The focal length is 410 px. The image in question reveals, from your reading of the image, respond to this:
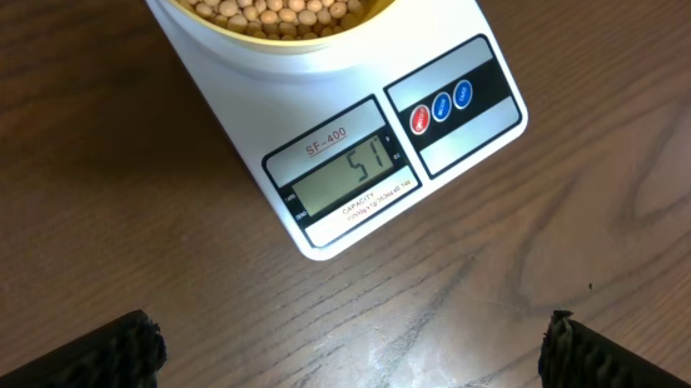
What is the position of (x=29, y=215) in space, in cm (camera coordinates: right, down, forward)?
(-15.6, 1.1, 20.2)

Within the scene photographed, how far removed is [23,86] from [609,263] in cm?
34.7

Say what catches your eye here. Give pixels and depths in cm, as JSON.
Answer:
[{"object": "bowl", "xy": [234, 29], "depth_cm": 16.7}, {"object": "scale", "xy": [452, 142], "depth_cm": 22.2}]

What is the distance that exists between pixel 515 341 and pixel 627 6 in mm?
232

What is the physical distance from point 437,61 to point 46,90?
0.200 metres

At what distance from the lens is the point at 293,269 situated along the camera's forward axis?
22.3 centimetres

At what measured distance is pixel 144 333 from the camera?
0.305 feet

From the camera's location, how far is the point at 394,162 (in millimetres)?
215

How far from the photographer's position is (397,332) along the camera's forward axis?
231mm

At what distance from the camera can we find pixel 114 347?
81 millimetres

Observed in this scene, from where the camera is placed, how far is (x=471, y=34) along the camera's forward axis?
0.221 metres

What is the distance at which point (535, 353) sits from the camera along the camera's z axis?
0.802ft

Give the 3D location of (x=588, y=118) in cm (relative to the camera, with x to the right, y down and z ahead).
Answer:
(15.7, -4.9, 25.7)

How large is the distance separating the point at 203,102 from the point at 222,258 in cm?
8.4

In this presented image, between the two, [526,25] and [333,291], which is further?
[526,25]

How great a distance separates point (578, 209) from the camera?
0.831 ft

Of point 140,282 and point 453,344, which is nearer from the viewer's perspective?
point 140,282

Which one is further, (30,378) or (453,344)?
(453,344)
